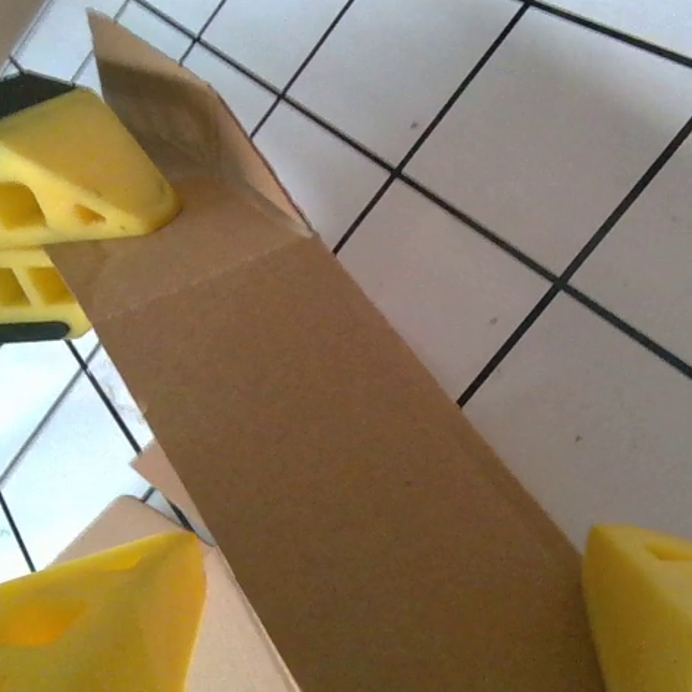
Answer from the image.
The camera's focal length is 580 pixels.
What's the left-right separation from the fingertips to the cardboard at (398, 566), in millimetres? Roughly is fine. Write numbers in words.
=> One millimetre right.
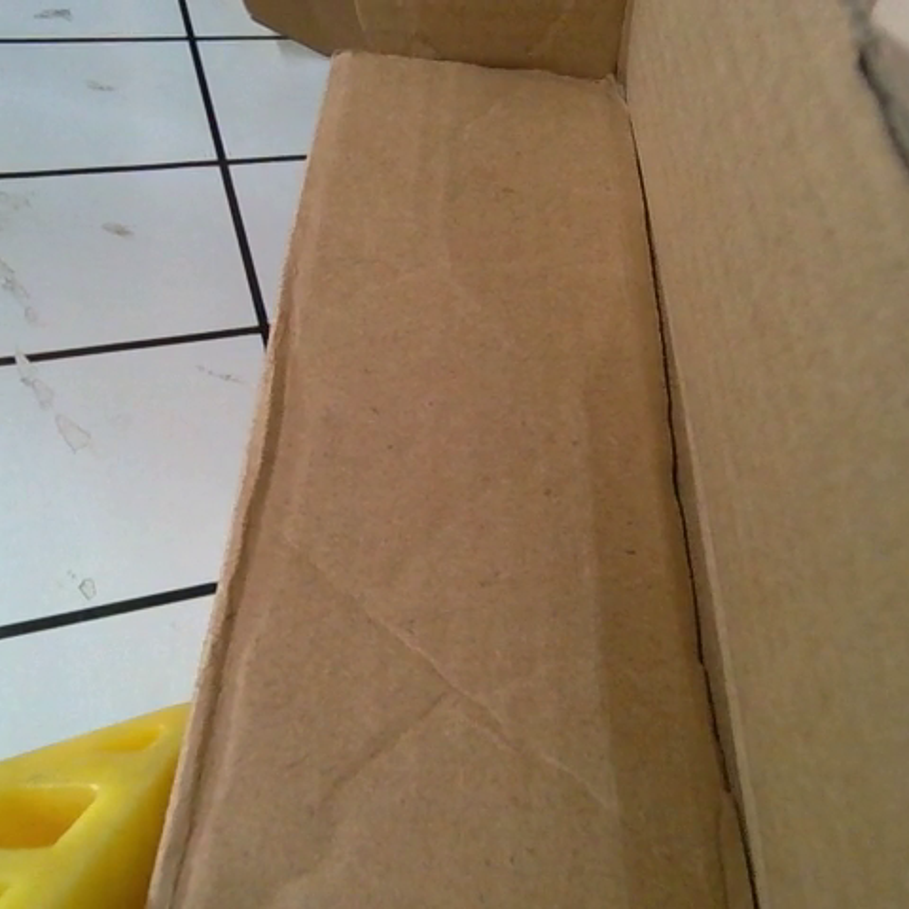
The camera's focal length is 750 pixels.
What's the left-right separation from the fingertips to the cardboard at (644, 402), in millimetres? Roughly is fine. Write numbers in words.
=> Twenty-three millimetres right.
